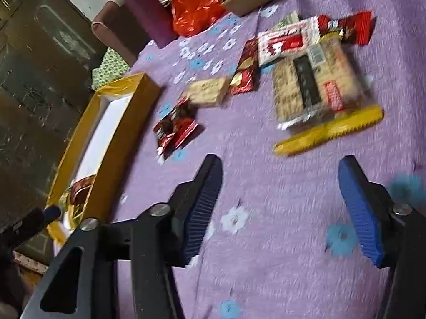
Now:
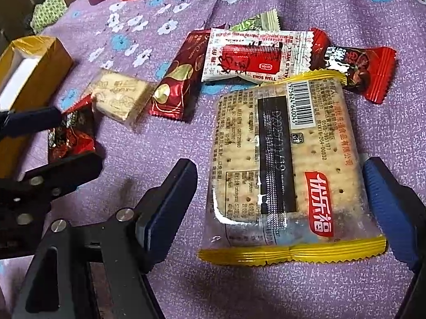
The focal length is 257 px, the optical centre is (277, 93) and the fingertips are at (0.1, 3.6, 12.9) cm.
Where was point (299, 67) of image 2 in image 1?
[314, 38]
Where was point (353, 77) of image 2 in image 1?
[346, 34]
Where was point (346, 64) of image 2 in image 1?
[340, 28]
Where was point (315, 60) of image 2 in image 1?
[322, 31]
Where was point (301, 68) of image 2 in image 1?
[315, 38]
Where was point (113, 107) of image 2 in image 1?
[204, 98]
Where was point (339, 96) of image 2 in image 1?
[336, 43]
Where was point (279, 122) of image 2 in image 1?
[306, 66]
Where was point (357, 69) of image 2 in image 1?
[347, 29]
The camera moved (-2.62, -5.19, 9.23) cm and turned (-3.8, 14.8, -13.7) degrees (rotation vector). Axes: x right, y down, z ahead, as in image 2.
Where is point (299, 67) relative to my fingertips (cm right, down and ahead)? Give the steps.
Same point in image 1: (314, 38)
Lens distortion: small
With the camera's turn undone = (314, 38) rotated by (3.8, -14.8, 13.7) degrees = (262, 23)
Disparity in y = 23 - 67 = -44 px
Pixels from centre = 23 - 93 = -70 px
Depth = (focal length * move down - pixels from centre * move ahead) / disparity = (257 * (-5.19) - (-70) * 9.23) / (-44) = (-1333.83 - (-646.1)) / (-44) = -687.73 / (-44) = 15.6 cm
Right of the camera = (x - centre x) * depth / focal length = (299 - 277) * 15.6 / 257 = 1.3 cm
Down from the camera = (y - centre y) * depth / focal length = (67 - 93) * 15.6 / 257 = -1.6 cm
From the fingertips = (right, down, depth) - fingertips = (1.3, -1.6, 15.6) - (0.1, 3.6, 12.9) = (1.2, -5.2, 2.7) cm
Would the fingertips close on that exact spot? no
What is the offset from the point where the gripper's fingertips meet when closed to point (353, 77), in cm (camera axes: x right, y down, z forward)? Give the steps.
Same point in image 1: (346, 34)
Lens distortion: small
With the camera's turn undone = (346, 34) rotated by (3.8, -14.8, 13.7) degrees = (293, 29)
Disparity in x = 293 - 353 = -60 px
Pixels from centre = 293 - 277 = 16 px
Depth = (focal length * move right - pixels from centre * move ahead) / disparity = (257 * (-2.62) - 16 * 9.23) / (-60) = (-673.34 - 147.68) / (-60) = -821.02 / (-60) = 13.7 cm
Right of the camera ≈ 4.2 cm
Down from the camera ≈ -0.9 cm
From the fingertips = (right, down, depth) - fingertips = (4.2, -0.9, 13.7) - (0.1, 3.6, 12.9) = (4.1, -4.5, 0.8) cm
Would the fingertips close on that exact spot? no
